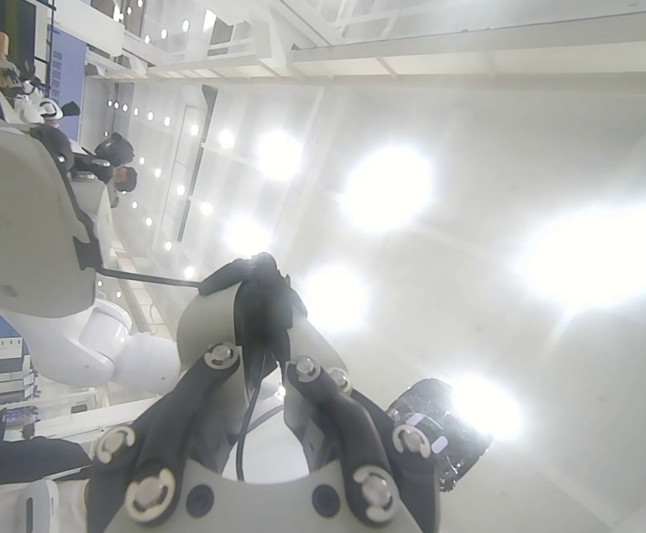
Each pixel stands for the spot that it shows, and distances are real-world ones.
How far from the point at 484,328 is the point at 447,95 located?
118.08 inches

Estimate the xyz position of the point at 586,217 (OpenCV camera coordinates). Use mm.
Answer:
(2565, -448, 3556)

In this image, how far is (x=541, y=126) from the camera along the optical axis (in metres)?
3.81

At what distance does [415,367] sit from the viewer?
4.21 m

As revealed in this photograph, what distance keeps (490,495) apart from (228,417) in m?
5.03

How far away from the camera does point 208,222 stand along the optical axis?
578.3 cm

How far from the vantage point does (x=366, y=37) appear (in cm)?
484.6

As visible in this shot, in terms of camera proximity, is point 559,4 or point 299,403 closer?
point 299,403

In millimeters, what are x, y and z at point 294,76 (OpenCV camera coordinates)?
(-581, -3198, 5309)

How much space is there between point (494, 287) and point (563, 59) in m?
2.27

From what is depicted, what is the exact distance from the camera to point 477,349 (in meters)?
3.98

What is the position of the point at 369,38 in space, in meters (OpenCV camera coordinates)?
(0.578, -3.279, 4.809)

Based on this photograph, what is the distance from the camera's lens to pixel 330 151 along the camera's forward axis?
193.16 inches

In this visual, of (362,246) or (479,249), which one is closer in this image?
(479,249)

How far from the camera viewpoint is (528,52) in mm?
3565

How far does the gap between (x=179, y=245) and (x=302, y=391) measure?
22.520 ft

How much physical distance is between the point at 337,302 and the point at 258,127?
11.432 ft

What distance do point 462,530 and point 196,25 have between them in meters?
9.02

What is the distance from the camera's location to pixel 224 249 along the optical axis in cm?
558.8

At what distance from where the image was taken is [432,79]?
4458 mm

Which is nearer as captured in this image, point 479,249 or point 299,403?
point 299,403

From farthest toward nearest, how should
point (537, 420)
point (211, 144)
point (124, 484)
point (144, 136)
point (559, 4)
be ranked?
point (144, 136), point (211, 144), point (537, 420), point (559, 4), point (124, 484)

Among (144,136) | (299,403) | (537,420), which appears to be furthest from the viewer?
(144,136)
